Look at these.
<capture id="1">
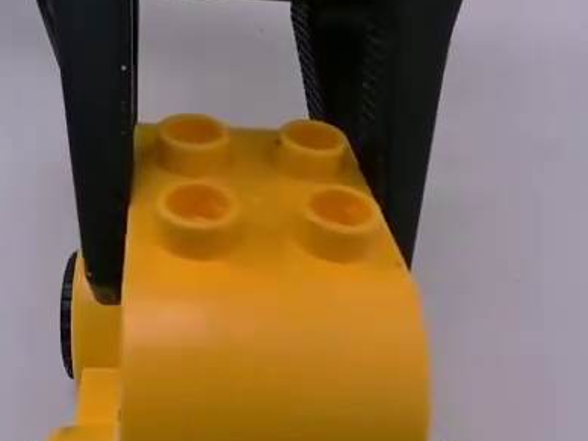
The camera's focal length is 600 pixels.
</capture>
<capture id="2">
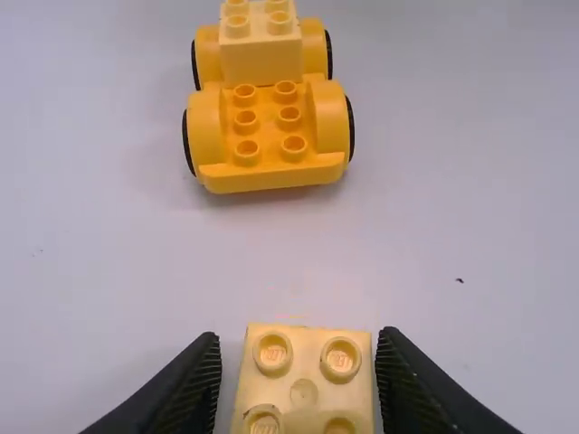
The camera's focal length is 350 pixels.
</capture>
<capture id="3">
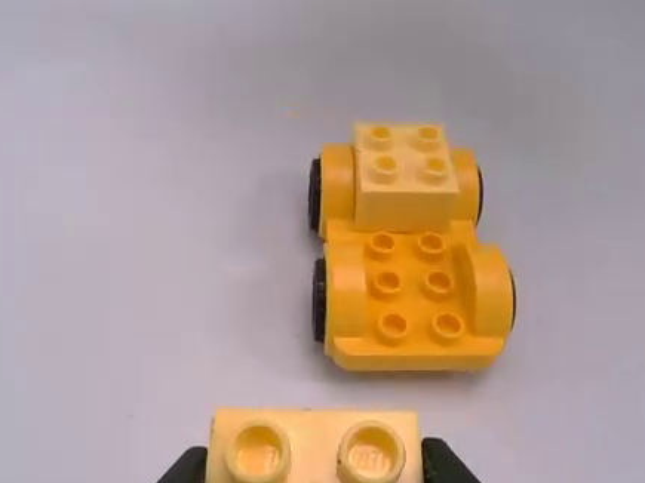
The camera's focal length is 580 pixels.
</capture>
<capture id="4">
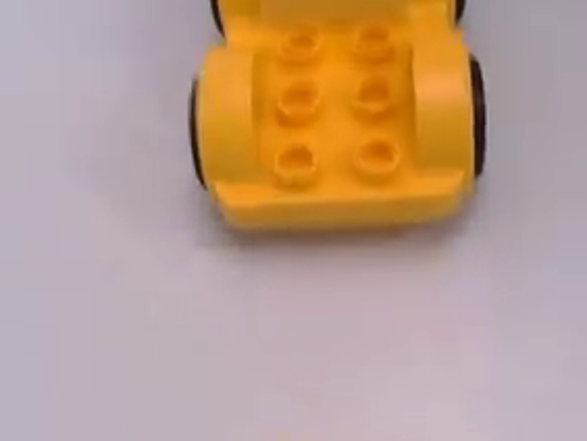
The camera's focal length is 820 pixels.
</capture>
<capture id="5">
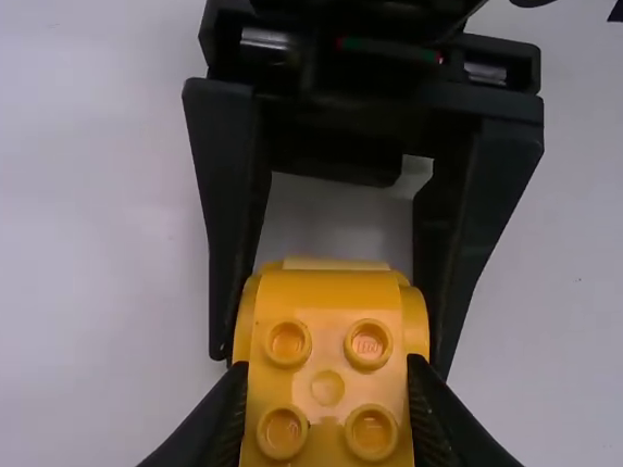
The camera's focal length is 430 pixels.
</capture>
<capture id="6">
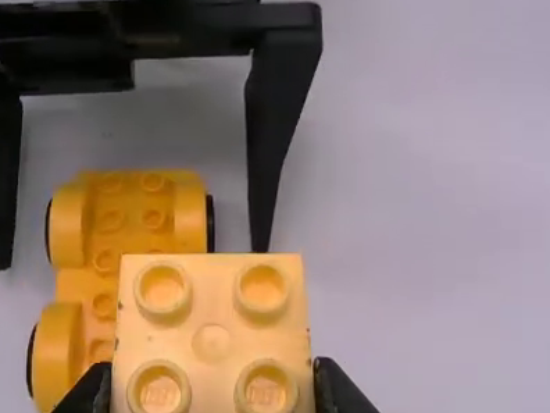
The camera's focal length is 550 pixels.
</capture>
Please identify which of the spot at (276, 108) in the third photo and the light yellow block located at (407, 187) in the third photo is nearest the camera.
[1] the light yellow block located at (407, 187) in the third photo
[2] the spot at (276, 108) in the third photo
1
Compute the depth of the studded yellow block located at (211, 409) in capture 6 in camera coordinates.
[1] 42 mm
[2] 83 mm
2
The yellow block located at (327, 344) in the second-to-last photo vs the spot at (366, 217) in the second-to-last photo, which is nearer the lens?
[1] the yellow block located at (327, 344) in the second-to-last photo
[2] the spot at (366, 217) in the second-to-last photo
1
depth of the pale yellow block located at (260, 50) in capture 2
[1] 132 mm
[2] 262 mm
1
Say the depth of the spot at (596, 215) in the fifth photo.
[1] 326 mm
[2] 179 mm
2
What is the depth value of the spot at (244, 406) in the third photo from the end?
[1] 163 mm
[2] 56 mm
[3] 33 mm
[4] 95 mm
1
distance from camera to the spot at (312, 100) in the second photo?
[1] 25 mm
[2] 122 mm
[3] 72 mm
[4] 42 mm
2
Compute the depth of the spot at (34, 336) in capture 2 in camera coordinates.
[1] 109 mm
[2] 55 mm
1
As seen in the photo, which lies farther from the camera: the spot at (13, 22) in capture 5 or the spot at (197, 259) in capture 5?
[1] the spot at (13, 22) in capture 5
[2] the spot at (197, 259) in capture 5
1
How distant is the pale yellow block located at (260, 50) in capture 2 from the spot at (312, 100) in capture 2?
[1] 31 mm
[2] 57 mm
1
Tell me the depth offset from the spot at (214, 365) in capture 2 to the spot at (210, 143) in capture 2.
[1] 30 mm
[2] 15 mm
1
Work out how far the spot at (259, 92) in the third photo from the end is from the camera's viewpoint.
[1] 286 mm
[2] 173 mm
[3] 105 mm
2
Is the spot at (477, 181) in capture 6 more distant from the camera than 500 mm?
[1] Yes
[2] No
2
